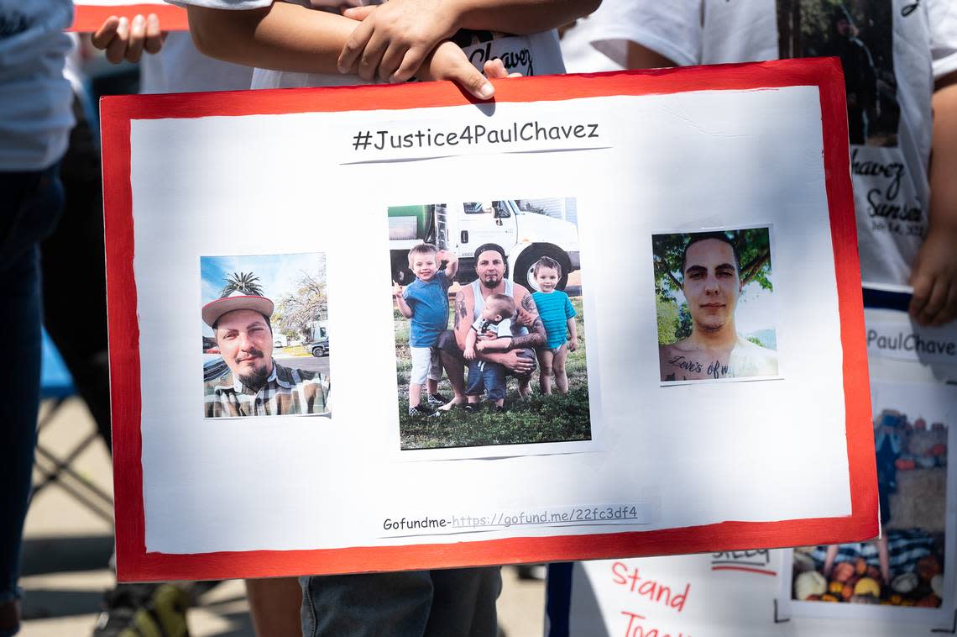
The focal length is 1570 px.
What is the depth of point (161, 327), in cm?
157.7
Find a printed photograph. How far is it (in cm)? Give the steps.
Position in the image: (489, 323)
Opposite edges: (478, 202), (499, 444)
Apparent span = √((499 − 478)² + (444 − 202)²) = 243 px
Physical span ≈ 24.5 cm
Distance from the camera = focal length × physical span / apparent span = 1570 × 24.5 / 243 = 158.3 cm
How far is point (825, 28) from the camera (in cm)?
207.3
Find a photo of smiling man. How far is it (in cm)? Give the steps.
Position in the image: (264, 336)
Opposite edges: (264, 415), (266, 255)
Apparent span = √((266 − 264)² + (415 − 255)²) = 160 px
Physical span ≈ 16.0 cm
Distance from the camera = focal length × physical span / apparent span = 1570 × 16.0 / 160 = 157.0 cm
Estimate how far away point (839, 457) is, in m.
1.603
